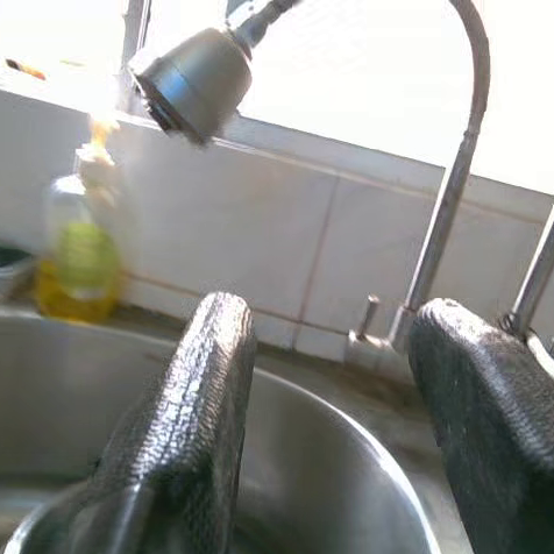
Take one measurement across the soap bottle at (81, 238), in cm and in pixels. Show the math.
Real size ≈ 18.9 cm
Opposite edges: (73, 320), (95, 117)
Size in the image = √((95 - 73)² + (320 - 117)²) = 204 px
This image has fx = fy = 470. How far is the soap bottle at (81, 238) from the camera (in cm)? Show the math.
Depth = focal length × real size / size in the image = 470 × 18.9 / 204 = 43.5 cm
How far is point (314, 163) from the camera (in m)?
0.518
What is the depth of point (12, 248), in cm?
49.2
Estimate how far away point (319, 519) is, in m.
0.402
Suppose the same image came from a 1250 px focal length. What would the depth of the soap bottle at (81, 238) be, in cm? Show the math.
Depth = focal length × real size / size in the image = 1250 × 18.9 / 204 = 115.8 cm
